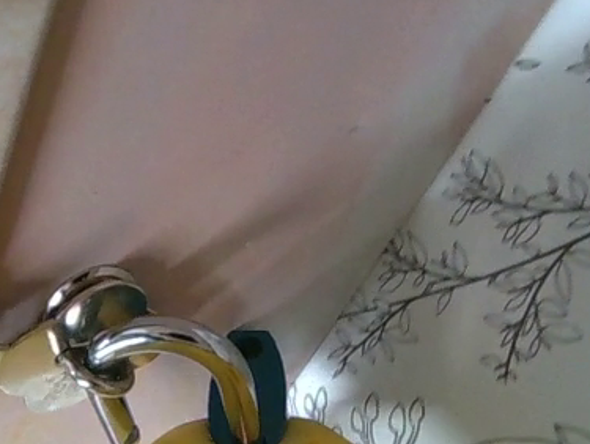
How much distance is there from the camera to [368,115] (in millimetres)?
92

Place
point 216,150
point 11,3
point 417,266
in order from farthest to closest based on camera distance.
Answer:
point 417,266, point 216,150, point 11,3

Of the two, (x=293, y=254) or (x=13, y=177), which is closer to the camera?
(x=13, y=177)

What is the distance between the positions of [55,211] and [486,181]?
6.6cm

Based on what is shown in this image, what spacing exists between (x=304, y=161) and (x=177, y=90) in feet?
0.08

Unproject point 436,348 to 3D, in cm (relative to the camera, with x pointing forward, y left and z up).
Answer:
(10.4, -2.3, -2.1)

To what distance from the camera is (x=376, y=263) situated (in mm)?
114

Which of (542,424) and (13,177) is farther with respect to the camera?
(542,424)

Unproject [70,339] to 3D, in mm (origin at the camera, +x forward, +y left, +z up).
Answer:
(80, 30, -16)

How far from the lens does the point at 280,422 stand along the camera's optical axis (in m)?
0.09

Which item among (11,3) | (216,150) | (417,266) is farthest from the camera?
(417,266)

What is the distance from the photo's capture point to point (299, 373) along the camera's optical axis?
0.412 ft

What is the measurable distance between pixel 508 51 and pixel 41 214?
7.3 centimetres

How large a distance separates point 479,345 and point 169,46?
65 mm

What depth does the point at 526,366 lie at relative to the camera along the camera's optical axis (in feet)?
0.31

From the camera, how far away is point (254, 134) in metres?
0.08

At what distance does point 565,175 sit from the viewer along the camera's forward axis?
92mm

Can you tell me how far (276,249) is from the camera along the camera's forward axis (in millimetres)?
100

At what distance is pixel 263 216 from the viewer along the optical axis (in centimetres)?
9.4

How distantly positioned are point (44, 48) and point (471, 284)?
72 mm

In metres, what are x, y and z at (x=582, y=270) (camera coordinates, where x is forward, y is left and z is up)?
(0.089, -0.040, -0.007)

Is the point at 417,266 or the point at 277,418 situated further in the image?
the point at 417,266

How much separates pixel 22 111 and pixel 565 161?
74 mm
